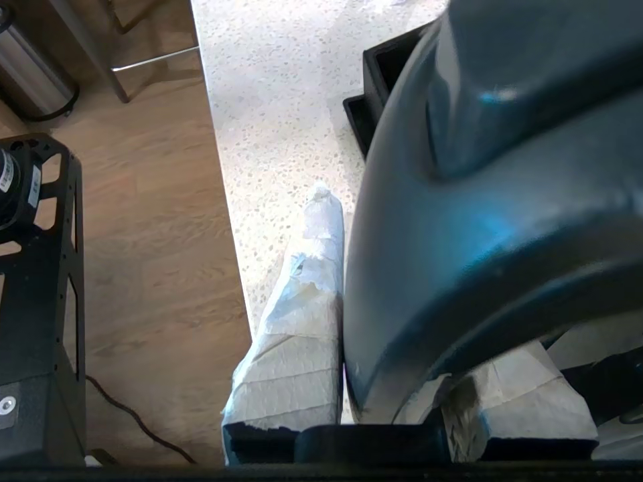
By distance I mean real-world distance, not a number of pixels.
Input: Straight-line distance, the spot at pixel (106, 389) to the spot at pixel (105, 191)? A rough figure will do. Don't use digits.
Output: Five hundred ninety-one millimetres
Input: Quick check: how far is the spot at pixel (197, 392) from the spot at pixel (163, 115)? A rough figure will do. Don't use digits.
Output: Eight hundred ninety-four millimetres
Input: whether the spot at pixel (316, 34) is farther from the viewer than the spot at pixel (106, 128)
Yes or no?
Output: No
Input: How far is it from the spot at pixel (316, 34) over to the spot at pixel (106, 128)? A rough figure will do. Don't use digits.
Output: One thousand two hundred sixty-two millimetres
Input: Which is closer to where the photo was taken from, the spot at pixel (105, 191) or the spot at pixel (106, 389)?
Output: The spot at pixel (106, 389)
